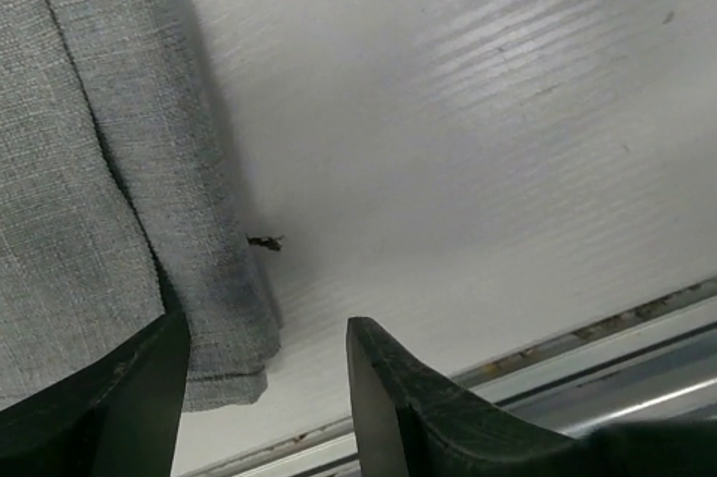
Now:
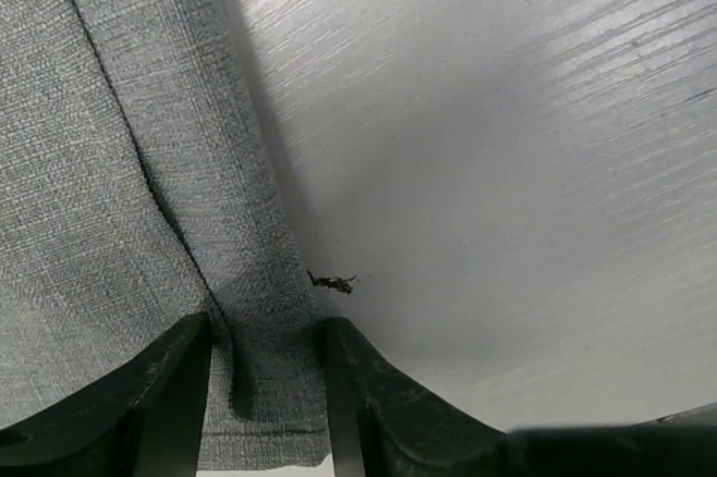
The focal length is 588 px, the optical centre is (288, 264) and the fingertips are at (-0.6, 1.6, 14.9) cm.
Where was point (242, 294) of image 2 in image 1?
[190, 250]
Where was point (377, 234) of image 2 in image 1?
[303, 197]
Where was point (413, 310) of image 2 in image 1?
[331, 263]
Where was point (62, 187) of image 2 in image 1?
[19, 155]
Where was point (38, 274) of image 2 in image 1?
out of view
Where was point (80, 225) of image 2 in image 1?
[35, 191]
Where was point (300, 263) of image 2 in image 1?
[239, 222]
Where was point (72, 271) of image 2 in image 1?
[27, 234]
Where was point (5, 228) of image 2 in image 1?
out of view
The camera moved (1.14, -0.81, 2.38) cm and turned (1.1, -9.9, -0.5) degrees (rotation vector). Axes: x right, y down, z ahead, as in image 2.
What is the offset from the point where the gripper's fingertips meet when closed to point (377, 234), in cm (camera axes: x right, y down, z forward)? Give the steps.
Match in image 1: (303, 197)
Lens distortion: small
With the camera's turn undone = (303, 197) rotated by (-1.1, 9.9, 0.5) degrees = (407, 208)
Disparity in x = 407 − 377 = 30 px
Pixels from centre = 407 − 288 = 119 px
Depth = (focal length × move right − pixels from centre × move ahead) / disparity = (588 × 1.14 − 119 × 2.38) / 30 = (670.32 − 283.22) / 30 = 387.1 / 30 = 12.9 cm
Right of the camera = (x − centre x) × depth / focal length = (377 − 288) × 12.9 / 588 = 2.0 cm
Down from the camera = (y − centre y) × depth / focal length = (234 − 264) × 12.9 / 588 = -0.7 cm
From the fingertips = (right, down, depth) − fingertips = (2.0, -0.7, 12.9) − (-0.6, 1.6, 14.9) = (2.6, -2.3, -2.0) cm
Would closing now pinch that exact spot? no
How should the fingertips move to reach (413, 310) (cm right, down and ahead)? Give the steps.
Match in image 1: (331, 263)
Lens distortion: small
With the camera's turn undone = (331, 263) rotated by (-1.1, 9.9, 0.5) degrees = (435, 275)
Disparity in y = 275 − 310 = -35 px
Pixels from centre = 275 − 264 = 11 px
Depth = (focal length × move down − pixels from centre × move ahead) / disparity = (588 × (-0.81) − 11 × 2.38) / (-35) = (-476.28 − 26.18) / (-35) = -502.46 / (-35) = 14.4 cm
Right of the camera = (x − centre x) × depth / focal length = (413 − 288) × 14.4 / 588 = 3.1 cm
Down from the camera = (y − centre y) × depth / focal length = (310 − 264) × 14.4 / 588 = 1.1 cm
From the fingertips = (right, down, depth) − fingertips = (3.1, 1.1, 14.4) − (-0.6, 1.6, 14.9) = (3.7, -0.5, -0.5) cm
Would closing now pinch that exact spot? maybe
